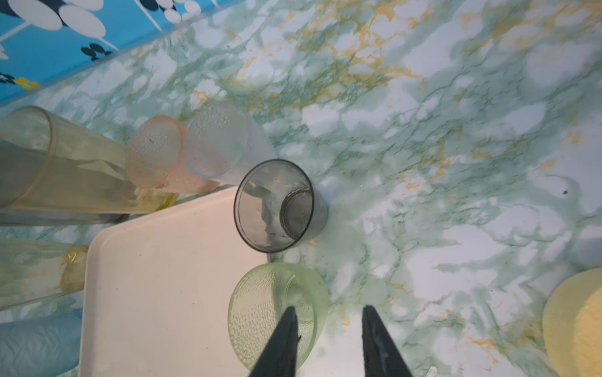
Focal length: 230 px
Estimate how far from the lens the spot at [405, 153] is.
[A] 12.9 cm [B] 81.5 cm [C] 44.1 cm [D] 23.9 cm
[D]
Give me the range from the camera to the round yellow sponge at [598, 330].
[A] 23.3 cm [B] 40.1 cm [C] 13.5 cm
[C]
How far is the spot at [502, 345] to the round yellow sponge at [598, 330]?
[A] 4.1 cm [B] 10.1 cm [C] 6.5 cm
[C]
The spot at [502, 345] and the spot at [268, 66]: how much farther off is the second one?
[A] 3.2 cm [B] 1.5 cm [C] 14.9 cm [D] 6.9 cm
[C]
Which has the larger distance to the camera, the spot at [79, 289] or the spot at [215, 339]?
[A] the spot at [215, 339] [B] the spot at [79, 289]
[B]
